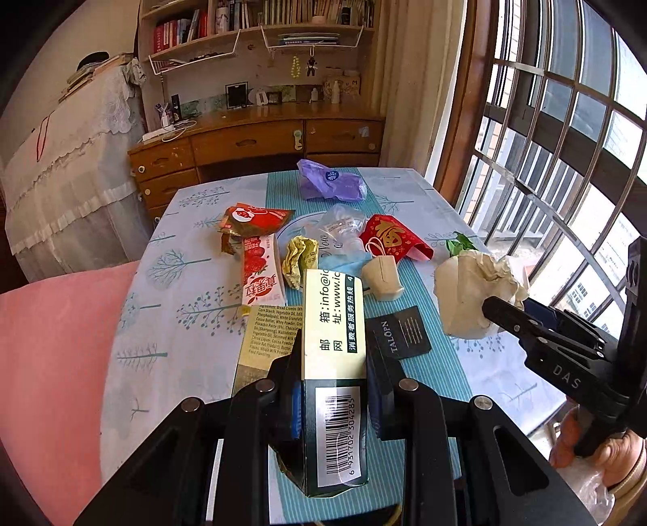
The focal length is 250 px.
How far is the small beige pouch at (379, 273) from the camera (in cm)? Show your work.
Physical span ~ 6.5 cm
Endpoints: (374, 257), (388, 301)
Span in pixels = sqrt((388 - 374)**2 + (301 - 257)**2) = 46 px
Depth = focal length * physical span / span in pixels = 250 * 6.5 / 46 = 35.3 cm
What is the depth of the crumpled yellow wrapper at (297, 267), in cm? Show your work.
Physical span ~ 7.1 cm
Endpoints: (290, 287), (309, 238)
Span in pixels = sqrt((309 - 290)**2 + (287 - 238)**2) = 53 px
Depth = focal length * physical span / span in pixels = 250 * 7.1 / 53 = 33.5 cm
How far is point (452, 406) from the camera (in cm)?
7.1
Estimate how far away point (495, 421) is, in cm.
5.4
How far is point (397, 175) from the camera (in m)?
0.62
